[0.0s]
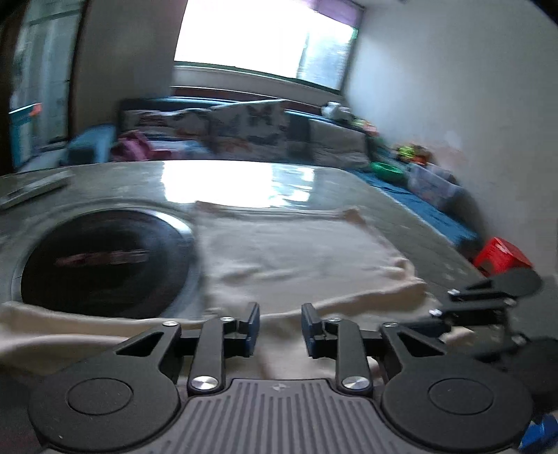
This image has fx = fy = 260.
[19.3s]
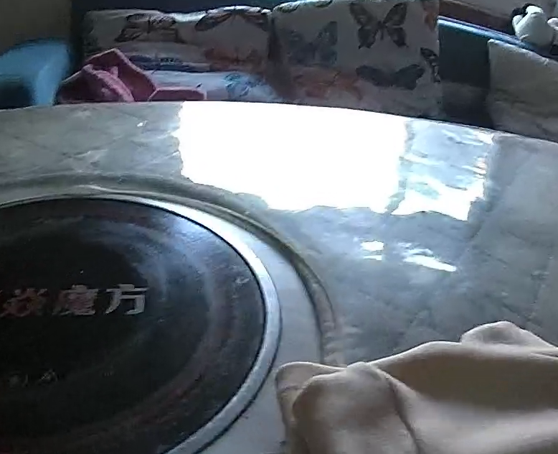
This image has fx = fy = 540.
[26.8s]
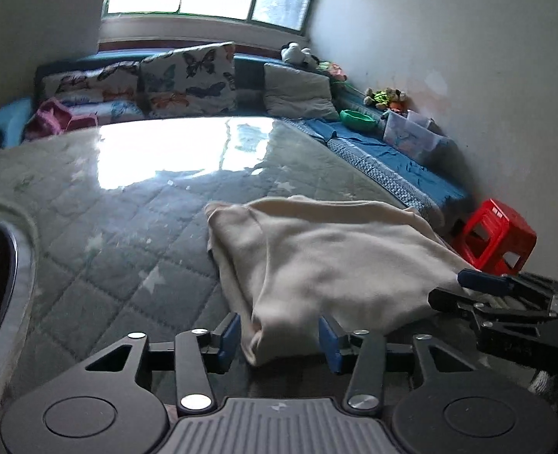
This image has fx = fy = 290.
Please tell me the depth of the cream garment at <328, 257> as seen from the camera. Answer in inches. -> about 9.3 inches
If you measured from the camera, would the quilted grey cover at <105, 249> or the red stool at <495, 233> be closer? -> the quilted grey cover
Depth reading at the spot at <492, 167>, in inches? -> about 59.2 inches
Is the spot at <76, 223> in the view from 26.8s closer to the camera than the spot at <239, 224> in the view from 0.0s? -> yes
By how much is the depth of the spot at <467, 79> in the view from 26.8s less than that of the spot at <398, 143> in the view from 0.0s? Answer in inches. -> 30.7 inches
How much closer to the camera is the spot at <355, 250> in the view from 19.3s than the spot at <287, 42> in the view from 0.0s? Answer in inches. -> 75.3 inches
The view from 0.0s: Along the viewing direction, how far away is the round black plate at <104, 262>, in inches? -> about 9.4 inches
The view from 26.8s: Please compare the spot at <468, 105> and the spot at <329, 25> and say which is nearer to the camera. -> the spot at <468, 105>
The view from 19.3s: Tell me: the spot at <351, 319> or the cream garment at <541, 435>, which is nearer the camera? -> the cream garment at <541, 435>
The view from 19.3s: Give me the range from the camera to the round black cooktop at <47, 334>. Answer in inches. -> about 8.8 inches
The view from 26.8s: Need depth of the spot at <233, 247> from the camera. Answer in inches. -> about 8.5 inches
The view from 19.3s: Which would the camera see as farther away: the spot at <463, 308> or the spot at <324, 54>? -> the spot at <324, 54>
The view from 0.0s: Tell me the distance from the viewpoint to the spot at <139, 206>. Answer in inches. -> about 13.5 inches
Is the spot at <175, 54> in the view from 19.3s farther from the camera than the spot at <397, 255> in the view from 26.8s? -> yes
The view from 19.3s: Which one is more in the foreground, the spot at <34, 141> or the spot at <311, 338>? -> the spot at <311, 338>
